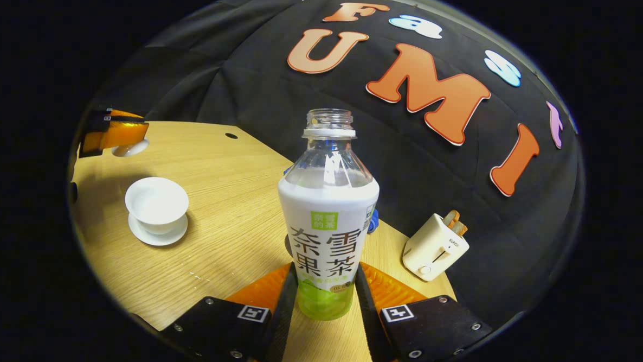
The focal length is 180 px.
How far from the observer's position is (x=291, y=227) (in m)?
0.089

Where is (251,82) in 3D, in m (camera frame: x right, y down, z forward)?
(-0.284, -0.456, 0.566)

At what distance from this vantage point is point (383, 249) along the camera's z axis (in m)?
0.385

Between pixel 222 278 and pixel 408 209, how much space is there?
1.716ft

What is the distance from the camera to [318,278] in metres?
0.095

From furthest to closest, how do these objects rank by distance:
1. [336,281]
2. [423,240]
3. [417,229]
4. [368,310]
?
[417,229]
[423,240]
[336,281]
[368,310]

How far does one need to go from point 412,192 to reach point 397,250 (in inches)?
7.94

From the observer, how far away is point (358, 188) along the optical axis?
0.258 feet

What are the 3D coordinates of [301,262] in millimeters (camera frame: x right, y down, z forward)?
(-12, 57, 97)

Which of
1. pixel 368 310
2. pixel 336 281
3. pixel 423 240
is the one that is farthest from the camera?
pixel 423 240

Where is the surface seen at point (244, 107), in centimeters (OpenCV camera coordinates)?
(-32.6, -35.8, 63.1)

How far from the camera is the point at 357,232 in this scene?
85 mm

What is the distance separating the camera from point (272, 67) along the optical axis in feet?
1.733

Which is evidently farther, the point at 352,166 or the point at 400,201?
the point at 400,201

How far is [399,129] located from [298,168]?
486 millimetres

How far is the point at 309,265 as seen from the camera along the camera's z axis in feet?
0.306

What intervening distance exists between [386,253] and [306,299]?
1.074 feet

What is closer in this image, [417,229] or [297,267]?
[297,267]

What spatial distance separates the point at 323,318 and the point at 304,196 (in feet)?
0.473

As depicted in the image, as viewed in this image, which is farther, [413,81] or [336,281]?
[413,81]

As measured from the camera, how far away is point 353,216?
0.258ft

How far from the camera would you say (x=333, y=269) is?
91 millimetres

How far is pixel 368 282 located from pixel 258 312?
0.078 m
